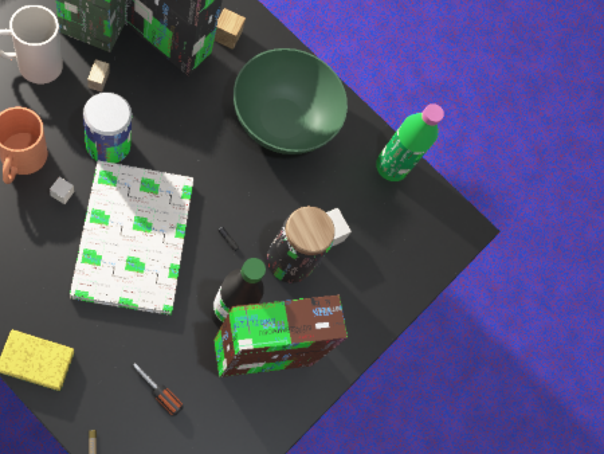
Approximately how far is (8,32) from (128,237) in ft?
1.224

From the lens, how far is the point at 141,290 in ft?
3.896

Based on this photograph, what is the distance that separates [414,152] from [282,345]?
0.428 meters

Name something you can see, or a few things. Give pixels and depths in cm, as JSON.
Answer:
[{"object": "bottle", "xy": [239, 289], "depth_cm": 106.2}, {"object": "jar", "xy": [301, 243], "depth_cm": 113.5}]

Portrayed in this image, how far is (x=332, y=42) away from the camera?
101.81 inches

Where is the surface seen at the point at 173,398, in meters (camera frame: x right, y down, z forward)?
(-0.191, 0.256, 1.140)

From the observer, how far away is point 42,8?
121.9 centimetres

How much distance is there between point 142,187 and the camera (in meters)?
1.249

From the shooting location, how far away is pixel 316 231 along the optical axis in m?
1.147

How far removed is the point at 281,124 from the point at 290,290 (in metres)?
0.300

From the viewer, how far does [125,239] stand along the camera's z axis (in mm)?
1211

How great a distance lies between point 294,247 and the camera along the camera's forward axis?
114.1 cm

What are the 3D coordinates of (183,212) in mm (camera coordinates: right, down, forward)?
(-192, -23, 1249)

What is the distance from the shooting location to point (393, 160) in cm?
132.1
